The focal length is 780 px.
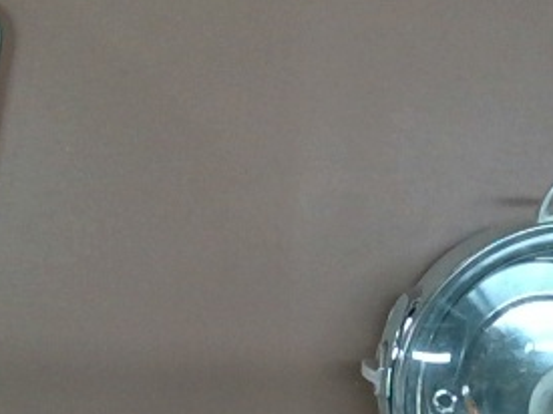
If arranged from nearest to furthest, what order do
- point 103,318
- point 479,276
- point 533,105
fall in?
point 479,276 → point 533,105 → point 103,318

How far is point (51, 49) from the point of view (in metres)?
0.684

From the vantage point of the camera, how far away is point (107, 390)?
661 mm

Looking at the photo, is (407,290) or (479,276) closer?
(479,276)

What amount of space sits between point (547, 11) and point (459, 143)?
129 mm

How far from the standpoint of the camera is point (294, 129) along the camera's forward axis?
651 mm

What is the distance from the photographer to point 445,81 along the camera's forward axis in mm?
636

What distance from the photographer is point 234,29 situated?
66.4cm

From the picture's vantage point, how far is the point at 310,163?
2.125 feet

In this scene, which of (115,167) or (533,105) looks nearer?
(533,105)

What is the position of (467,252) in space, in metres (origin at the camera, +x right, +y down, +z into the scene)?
(0.139, 0.032, 0.556)

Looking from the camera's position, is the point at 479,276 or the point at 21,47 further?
the point at 21,47

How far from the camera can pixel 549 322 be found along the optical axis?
0.572m

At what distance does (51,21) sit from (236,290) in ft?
0.863

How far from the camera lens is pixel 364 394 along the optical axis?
62.9 centimetres

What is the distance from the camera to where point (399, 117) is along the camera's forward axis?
64.0 centimetres

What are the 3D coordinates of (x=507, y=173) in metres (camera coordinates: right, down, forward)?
(0.188, -0.028, 0.624)

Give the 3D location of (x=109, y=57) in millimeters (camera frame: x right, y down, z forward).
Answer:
(-131, -118, 677)

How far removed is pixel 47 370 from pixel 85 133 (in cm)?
19.8

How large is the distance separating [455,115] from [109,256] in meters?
0.305

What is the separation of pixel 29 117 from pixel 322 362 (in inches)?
12.25

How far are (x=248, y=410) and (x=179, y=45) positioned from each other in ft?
0.995

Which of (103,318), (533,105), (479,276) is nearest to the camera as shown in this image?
(479,276)
